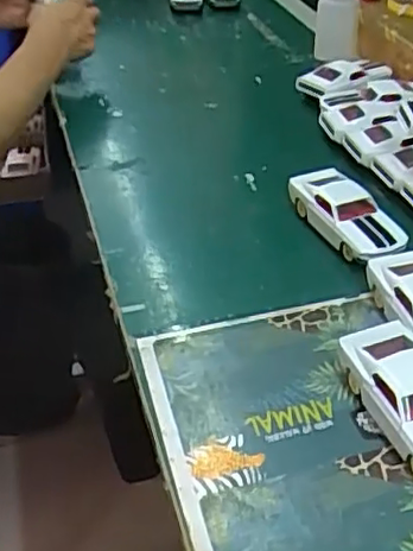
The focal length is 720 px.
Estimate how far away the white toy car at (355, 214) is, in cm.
62.3
